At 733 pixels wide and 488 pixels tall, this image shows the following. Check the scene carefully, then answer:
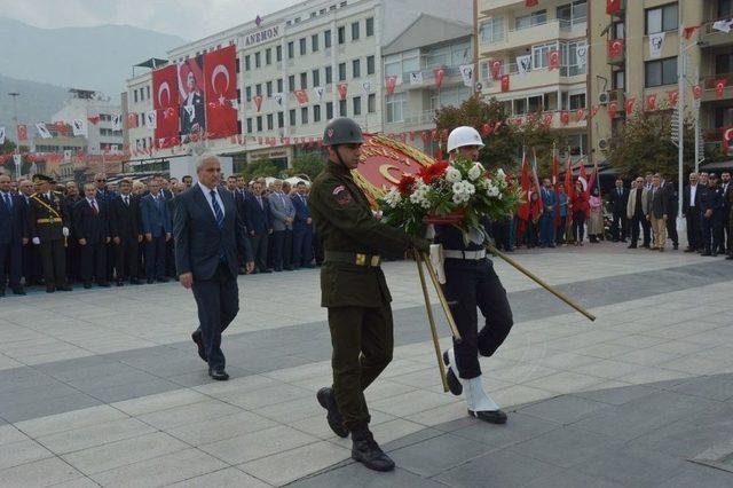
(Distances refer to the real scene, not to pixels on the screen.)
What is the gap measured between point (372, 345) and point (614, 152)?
35954 mm

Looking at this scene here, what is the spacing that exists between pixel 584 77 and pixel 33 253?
3764 centimetres

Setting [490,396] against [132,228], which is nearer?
[490,396]

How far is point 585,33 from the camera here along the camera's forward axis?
4438 centimetres

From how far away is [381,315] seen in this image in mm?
4730

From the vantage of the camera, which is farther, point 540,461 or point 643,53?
point 643,53

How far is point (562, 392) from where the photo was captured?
6.00 m

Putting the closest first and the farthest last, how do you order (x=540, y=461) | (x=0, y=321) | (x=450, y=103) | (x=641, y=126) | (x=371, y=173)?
(x=540, y=461)
(x=0, y=321)
(x=371, y=173)
(x=641, y=126)
(x=450, y=103)

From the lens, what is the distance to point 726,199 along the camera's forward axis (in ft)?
56.4

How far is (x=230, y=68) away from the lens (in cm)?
3912

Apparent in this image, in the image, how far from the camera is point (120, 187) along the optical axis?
48.2 ft

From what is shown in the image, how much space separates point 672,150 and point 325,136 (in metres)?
34.8

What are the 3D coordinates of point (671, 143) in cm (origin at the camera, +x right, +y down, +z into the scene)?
(1475, -484, 3578)

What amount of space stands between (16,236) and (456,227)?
34.5ft

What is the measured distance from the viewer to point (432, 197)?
15.8ft

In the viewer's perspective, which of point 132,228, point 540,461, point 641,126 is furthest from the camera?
point 641,126

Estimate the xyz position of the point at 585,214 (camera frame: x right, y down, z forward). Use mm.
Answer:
(6585, -877, 22234)

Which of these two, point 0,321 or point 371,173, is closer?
point 0,321

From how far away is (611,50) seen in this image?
40.2m

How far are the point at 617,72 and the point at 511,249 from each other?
89.0 feet

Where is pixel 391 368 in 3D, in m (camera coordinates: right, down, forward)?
(0.23, 1.18, 7.02)

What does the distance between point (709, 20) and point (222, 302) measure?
38266 mm

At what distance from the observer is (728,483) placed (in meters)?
4.04
